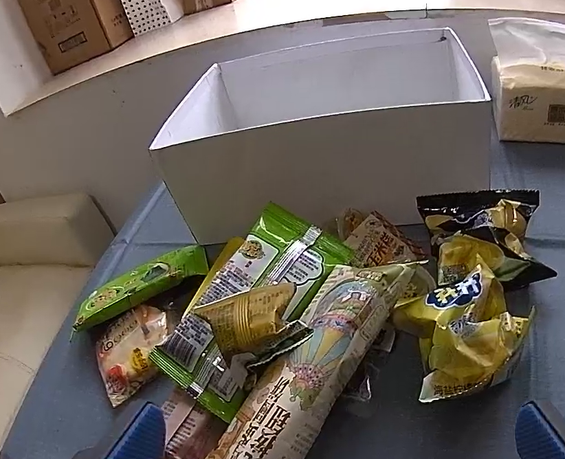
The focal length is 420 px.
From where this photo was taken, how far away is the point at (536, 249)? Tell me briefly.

In camera coordinates, the point at (536, 249) has a depth of 31 centimetres.

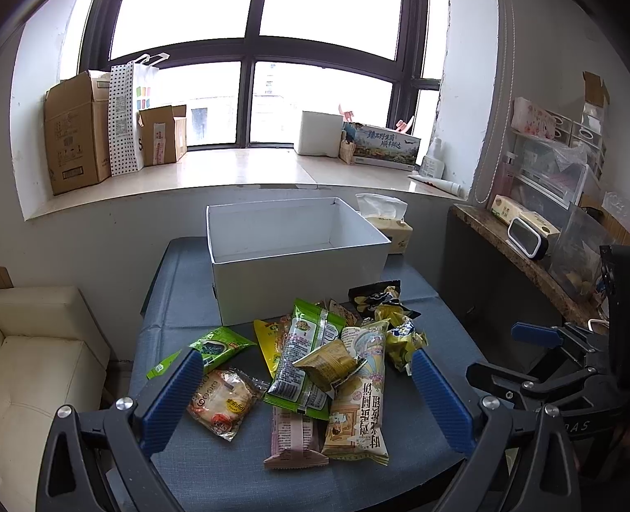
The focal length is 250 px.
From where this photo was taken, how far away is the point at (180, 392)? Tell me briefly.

In camera coordinates, the point at (180, 392) has a depth of 8 centimetres.

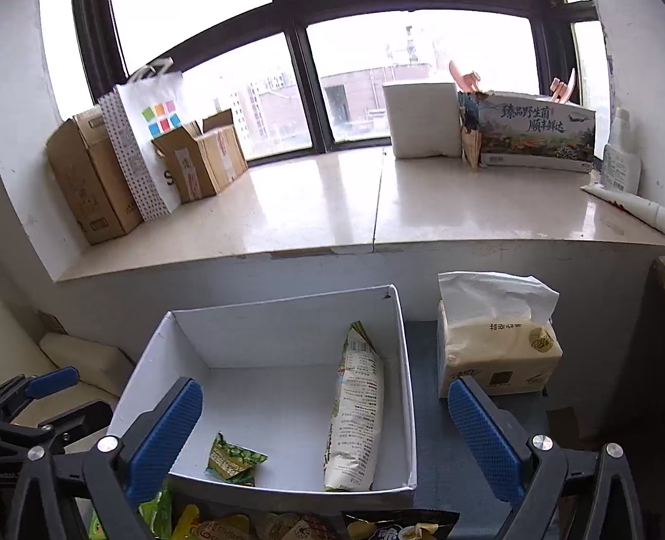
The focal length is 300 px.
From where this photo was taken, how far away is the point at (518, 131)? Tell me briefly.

In camera coordinates, the point at (518, 131) has a depth of 48 centimetres.

